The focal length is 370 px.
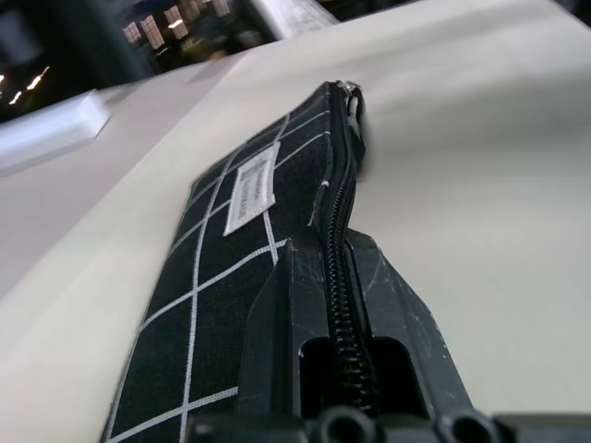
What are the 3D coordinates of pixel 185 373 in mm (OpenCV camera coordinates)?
(-36, 49, 118)

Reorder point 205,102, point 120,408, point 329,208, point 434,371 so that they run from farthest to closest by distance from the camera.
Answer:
point 205,102, point 120,408, point 329,208, point 434,371

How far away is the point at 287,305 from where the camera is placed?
0.218ft

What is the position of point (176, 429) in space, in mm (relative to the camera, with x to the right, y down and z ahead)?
(-35, 61, 106)

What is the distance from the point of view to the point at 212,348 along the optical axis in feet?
0.38

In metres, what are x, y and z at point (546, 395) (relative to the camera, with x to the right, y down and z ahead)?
(0.070, 0.048, 0.100)

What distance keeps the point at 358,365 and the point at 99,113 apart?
22.60 inches

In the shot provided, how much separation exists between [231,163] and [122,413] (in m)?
0.13

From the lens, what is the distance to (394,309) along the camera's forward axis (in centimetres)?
6.6

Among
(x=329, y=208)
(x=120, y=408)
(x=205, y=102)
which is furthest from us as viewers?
(x=205, y=102)

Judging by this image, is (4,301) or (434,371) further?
(4,301)

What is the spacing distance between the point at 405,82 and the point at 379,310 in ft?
0.91

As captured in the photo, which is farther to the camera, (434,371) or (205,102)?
(205,102)

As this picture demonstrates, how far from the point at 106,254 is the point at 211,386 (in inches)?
6.56

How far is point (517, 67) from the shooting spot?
25.7 cm

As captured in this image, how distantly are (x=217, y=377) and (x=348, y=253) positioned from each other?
6.1 cm

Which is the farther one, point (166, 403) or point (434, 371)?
point (166, 403)

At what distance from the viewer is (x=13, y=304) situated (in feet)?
0.75

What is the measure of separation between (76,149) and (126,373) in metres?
0.45

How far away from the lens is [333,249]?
0.08 meters

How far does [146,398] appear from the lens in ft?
0.40

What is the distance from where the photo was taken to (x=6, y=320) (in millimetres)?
217

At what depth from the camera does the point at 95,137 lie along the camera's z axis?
0.49m
